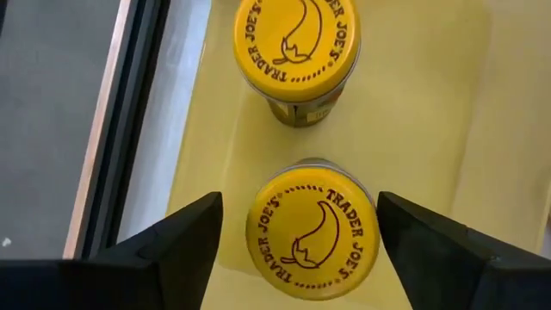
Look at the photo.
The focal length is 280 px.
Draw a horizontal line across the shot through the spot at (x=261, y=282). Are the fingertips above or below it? above
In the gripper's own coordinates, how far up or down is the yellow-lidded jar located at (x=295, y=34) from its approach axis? up 6.3 centimetres
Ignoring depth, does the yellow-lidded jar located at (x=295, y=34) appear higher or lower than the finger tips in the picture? higher
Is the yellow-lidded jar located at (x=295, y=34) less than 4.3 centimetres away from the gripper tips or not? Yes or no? no
